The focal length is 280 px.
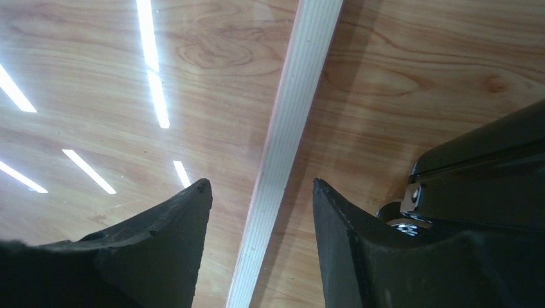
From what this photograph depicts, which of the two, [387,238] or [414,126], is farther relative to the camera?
[414,126]

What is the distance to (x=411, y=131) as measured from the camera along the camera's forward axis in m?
0.141

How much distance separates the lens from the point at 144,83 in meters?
0.173

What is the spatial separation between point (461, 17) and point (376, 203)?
0.101 meters

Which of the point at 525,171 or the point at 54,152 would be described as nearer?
the point at 525,171

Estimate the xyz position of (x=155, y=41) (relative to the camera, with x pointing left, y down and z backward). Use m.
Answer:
(0.067, -0.065, -0.159)

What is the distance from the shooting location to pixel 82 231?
0.258 meters

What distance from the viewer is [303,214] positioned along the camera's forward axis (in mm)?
180

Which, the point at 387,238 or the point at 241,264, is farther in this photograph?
the point at 241,264

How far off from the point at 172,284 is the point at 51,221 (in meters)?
0.252

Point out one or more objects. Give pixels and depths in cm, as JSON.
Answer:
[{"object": "pale rail", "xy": [292, 122], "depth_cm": 14.7}]

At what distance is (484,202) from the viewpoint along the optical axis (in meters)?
0.087

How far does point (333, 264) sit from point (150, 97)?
148 millimetres

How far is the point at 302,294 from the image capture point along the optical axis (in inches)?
8.31

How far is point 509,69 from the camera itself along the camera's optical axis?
11.9 cm

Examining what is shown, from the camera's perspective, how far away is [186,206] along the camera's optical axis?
0.106m

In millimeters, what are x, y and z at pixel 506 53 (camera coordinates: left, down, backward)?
(-102, -43, -117)
